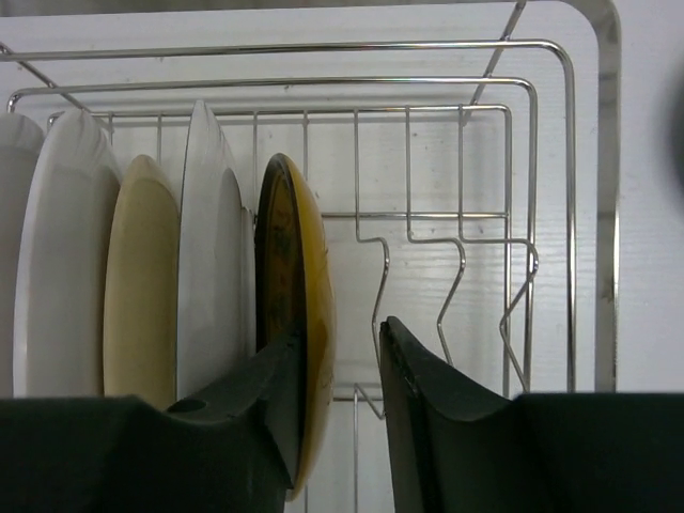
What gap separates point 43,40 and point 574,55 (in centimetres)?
34.5

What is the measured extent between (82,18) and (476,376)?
34.7 centimetres

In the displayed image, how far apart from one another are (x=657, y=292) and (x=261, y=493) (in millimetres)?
276

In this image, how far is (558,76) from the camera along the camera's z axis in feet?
0.847

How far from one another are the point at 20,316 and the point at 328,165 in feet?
0.615

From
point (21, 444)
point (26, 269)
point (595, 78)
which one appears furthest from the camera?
point (595, 78)

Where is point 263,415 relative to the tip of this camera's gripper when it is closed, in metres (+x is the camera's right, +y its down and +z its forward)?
(-0.014, 0.006, -0.071)

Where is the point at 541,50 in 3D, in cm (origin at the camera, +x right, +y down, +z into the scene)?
(12.0, -12.9, 25.8)

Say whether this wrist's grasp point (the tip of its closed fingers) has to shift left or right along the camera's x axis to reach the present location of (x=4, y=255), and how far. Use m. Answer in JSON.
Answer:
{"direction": "left", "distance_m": 0.108}

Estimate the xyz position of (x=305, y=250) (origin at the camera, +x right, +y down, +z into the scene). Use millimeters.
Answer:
(-15, -3, 150)

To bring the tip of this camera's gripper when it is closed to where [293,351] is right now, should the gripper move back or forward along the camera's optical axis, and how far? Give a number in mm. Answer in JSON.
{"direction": "back", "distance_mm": 30}

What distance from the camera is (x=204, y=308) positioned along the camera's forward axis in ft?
0.430

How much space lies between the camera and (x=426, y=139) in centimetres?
26.4

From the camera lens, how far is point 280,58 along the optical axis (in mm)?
268

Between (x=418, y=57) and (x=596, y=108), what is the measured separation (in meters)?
0.115

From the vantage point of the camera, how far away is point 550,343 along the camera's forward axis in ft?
0.857

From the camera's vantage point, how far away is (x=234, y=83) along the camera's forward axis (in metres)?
0.269

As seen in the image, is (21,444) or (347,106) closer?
(21,444)

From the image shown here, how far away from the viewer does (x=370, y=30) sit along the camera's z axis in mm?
265

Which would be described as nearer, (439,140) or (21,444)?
(21,444)

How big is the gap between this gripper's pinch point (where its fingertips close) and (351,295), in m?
0.120

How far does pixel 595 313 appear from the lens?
25.9cm

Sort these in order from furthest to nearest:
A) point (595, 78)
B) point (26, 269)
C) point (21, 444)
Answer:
point (595, 78), point (26, 269), point (21, 444)

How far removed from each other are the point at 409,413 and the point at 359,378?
186 millimetres

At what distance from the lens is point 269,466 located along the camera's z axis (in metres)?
0.084

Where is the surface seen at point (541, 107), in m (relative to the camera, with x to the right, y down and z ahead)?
(0.121, -0.095, 0.259)

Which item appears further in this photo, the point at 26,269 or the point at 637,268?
the point at 637,268
